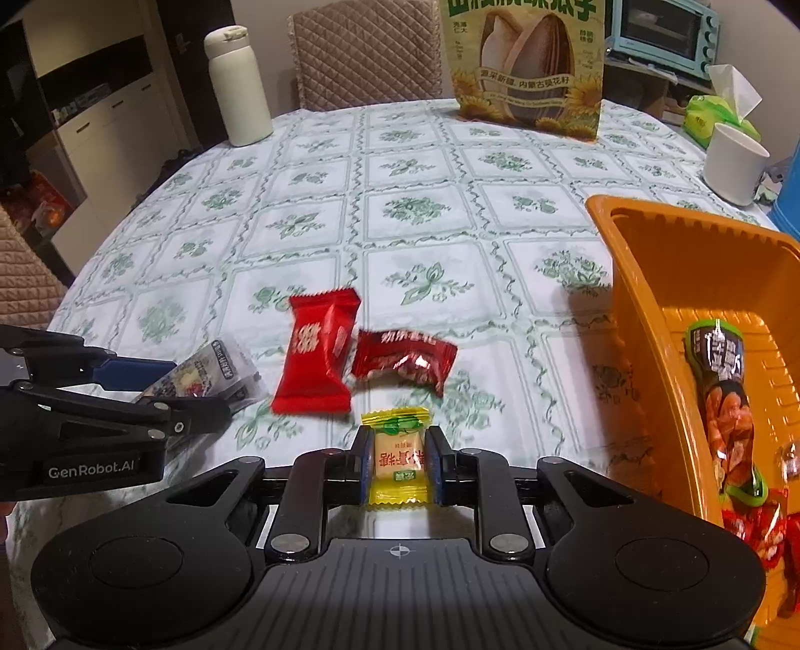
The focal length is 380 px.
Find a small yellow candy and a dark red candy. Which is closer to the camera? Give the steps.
Small yellow candy: pixel (397, 447), depth ≈ 13.9 cm
Dark red candy: pixel (405, 357), depth ≈ 18.5 cm
Depths: 13.9 < 18.5
Answer: small yellow candy
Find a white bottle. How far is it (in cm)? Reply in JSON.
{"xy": [240, 85], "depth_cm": 38.0}
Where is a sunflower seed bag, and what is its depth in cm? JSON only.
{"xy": [530, 65], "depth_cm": 32.3}
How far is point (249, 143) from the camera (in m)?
0.449
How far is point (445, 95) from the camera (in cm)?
96.0
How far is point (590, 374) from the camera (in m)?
0.184
